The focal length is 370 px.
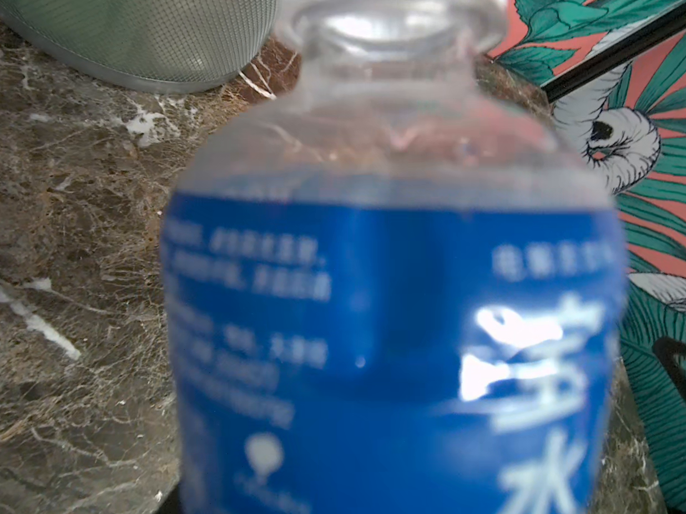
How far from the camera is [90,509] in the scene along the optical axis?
0.657ft

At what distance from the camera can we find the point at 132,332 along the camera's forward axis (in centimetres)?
22.6

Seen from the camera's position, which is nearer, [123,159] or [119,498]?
[119,498]

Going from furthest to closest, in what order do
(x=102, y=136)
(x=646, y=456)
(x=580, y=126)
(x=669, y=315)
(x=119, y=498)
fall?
(x=580, y=126)
(x=669, y=315)
(x=646, y=456)
(x=102, y=136)
(x=119, y=498)

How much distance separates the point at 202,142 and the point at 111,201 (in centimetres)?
7.5

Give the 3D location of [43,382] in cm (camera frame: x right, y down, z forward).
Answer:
(-15.4, 6.0, 19.8)

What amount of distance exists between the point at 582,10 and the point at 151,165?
701mm

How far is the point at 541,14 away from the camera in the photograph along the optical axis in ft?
1.909

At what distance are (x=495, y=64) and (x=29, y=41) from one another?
2.066ft

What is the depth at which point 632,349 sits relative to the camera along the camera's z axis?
0.673 m

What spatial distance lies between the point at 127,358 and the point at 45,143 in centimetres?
12.9

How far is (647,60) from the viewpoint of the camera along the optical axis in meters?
0.651

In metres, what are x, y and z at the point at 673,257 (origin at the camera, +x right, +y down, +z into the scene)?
(0.556, -0.002, 0.628)

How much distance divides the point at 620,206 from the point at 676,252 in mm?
112

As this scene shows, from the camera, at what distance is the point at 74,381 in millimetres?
206

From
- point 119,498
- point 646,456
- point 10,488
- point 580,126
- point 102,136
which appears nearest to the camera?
point 10,488

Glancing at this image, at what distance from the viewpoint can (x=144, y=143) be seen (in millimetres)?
250

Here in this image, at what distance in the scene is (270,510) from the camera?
6.9 centimetres

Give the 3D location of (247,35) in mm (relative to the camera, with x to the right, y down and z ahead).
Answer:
(-65, -141, 244)

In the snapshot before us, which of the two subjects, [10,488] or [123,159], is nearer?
[10,488]

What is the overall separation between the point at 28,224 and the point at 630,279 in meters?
0.838

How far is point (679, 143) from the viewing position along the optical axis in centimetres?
61.9

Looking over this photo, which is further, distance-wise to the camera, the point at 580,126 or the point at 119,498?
the point at 580,126
